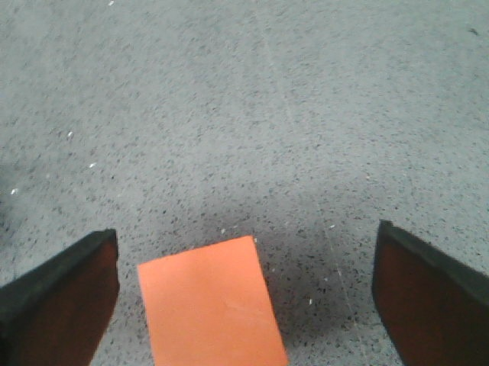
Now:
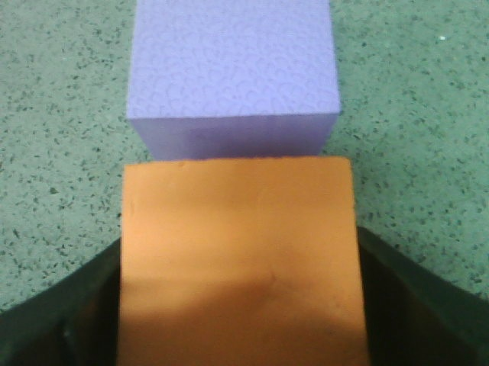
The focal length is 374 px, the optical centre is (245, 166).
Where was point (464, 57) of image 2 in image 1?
[102, 177]
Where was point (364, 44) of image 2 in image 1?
[32, 177]
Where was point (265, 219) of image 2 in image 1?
out of view
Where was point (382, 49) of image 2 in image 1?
[44, 178]
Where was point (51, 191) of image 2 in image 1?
out of view
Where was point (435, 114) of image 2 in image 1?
[73, 222]
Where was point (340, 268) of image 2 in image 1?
out of view
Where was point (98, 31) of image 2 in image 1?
out of view
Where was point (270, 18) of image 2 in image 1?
out of view
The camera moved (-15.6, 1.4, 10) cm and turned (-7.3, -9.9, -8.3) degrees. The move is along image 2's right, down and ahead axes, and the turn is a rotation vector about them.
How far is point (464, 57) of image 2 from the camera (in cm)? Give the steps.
Same point in image 1: (102, 177)
Lens distortion: small
With the camera's turn undone = (102, 177) rotated by (7.3, 9.9, 8.3) degrees = (175, 114)
Parallax in x = 175 - 464 = -289 px
Pixels from centre = 175 - 245 = -70 px
Depth = (focal length * move right - pixels from centre * move ahead) / parallax = (374 * (-15.6) - (-70) * 10) / (-289) = (-5834.4 - (-700)) / (-289) = -5134.4 / (-289) = 17.8 cm
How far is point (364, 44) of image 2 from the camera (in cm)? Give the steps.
Same point in image 1: (32, 177)
Lens distortion: small
With the camera's turn undone = (32, 177) rotated by (7.3, 9.9, 8.3) degrees = (113, 106)
Parallax in x = 113 - 364 = -251 px
Pixels from centre = 113 - 245 = -132 px
Depth = (focal length * move right - pixels from centre * move ahead) / parallax = (374 * (-15.6) - (-132) * 10) / (-251) = (-5834.4 - (-1320)) / (-251) = -4514.4 / (-251) = 18.0 cm
